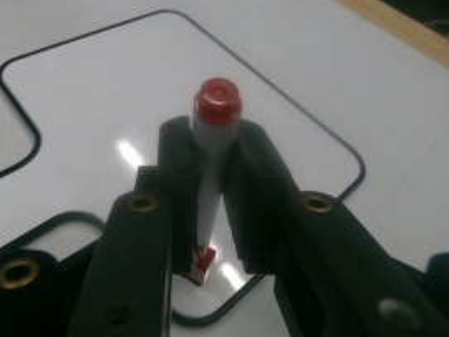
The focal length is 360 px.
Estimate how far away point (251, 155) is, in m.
0.083
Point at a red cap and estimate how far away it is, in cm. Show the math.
Position in the image: (216, 100)
Endpoints: (194, 101), (241, 101)
Size in pixels = 241 - 194 = 47 px
Actual size ≈ 1.1 cm
Depth = focal length × actual size / size in pixels = 360 × 1.1 / 47 = 8.4 cm
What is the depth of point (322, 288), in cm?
5.6
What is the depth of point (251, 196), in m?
0.077
